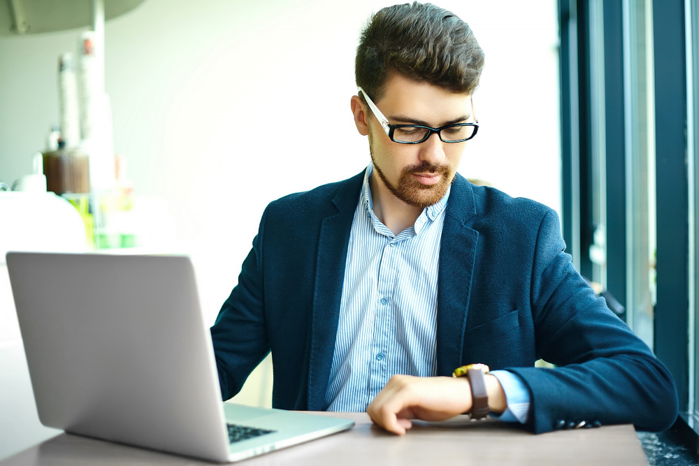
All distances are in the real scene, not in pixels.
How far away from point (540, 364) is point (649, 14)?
1.62 m

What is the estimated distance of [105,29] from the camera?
3.74 m

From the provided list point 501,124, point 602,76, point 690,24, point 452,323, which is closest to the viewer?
point 452,323

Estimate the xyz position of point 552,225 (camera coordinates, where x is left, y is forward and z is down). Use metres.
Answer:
(-0.40, 1.24, -0.02)

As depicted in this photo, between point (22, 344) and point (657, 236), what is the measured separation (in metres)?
1.62

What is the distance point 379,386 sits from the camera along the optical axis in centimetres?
124

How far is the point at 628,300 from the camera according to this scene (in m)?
2.50

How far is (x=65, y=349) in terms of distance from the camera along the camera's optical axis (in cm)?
81

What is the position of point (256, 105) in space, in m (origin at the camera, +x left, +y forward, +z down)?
(0.56, 3.80, -0.77)

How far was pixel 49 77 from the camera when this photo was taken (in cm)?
367

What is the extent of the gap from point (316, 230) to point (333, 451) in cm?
67

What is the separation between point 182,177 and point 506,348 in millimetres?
3010

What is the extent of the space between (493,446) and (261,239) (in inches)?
29.9

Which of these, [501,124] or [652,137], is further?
[501,124]

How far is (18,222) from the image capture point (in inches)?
59.2

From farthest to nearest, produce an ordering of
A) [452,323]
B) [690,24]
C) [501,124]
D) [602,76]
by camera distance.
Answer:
1. [501,124]
2. [602,76]
3. [690,24]
4. [452,323]

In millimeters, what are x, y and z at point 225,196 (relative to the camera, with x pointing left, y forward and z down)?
(748, 3816, -219)

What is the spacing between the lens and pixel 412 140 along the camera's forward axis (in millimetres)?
1235

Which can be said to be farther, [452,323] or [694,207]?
[694,207]

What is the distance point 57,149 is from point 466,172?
224 centimetres

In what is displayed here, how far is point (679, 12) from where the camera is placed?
5.43 feet

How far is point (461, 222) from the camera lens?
1.28 m

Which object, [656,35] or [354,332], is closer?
[354,332]
